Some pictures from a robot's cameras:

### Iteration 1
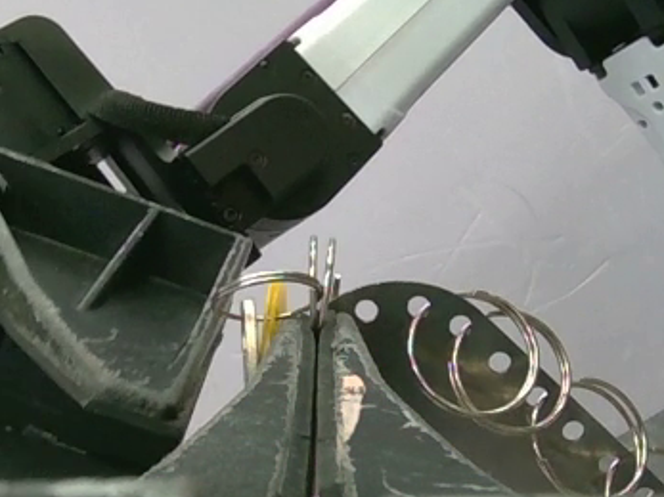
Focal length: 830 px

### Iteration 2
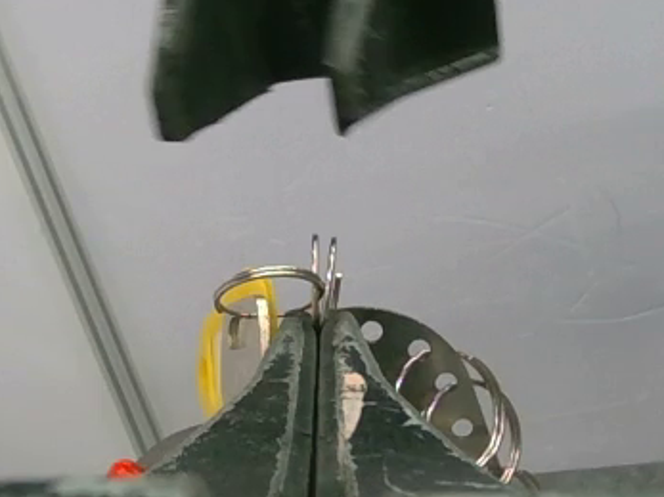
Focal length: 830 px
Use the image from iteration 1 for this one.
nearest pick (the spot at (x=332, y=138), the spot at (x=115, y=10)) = The spot at (x=332, y=138).
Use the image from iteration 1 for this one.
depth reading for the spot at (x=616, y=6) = 16.9 inches.
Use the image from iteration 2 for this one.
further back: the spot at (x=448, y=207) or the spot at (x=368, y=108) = The spot at (x=448, y=207).
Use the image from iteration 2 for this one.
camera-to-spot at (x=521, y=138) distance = 30.6 inches.
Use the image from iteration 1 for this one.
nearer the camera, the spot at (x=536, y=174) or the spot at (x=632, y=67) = The spot at (x=632, y=67).
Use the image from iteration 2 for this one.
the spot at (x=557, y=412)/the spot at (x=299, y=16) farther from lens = The spot at (x=557, y=412).
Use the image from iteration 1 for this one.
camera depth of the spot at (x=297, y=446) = 3.5 inches.
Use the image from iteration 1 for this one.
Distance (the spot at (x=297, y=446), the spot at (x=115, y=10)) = 31.6 inches.
